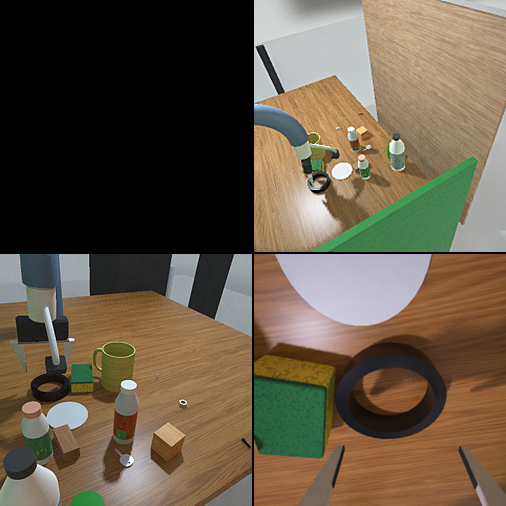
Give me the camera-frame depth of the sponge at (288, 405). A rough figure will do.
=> 12 centimeters
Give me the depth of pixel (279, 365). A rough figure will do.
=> 13 centimeters
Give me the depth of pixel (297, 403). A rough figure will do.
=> 12 centimeters
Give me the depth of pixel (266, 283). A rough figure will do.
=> 11 centimeters
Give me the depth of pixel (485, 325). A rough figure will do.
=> 13 centimeters
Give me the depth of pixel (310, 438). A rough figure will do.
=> 15 centimeters
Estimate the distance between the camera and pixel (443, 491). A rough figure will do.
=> 30 centimeters
